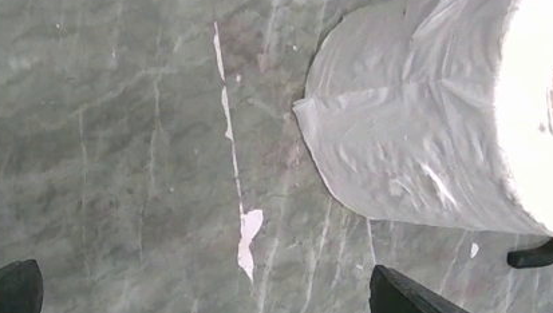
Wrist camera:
Prompt: From this vantage point, how far off is the spot at <363, 158>?
a. 108.1 centimetres b. 53.0 centimetres c. 25.9 centimetres d. 12.7 centimetres
Response: c

Prompt: Please identify which of the roll at pixel <463, 99> and the spot at <350, 187> is nearest the camera.
a. the roll at pixel <463, 99> b. the spot at <350, 187>
Response: a

Prompt: What is the distance between the camera and the spot at <304, 191>?
a. 28.4 centimetres b. 14.0 centimetres
Response: a

Prompt: Please tell me whether the spot at <300, 274> or the spot at <461, 141> is farther from the camera.
a. the spot at <461, 141> b. the spot at <300, 274>
Response: b

Prompt: Find the depth of the spot at <384, 297>.
a. 13.6 centimetres b. 25.9 centimetres
Response: a

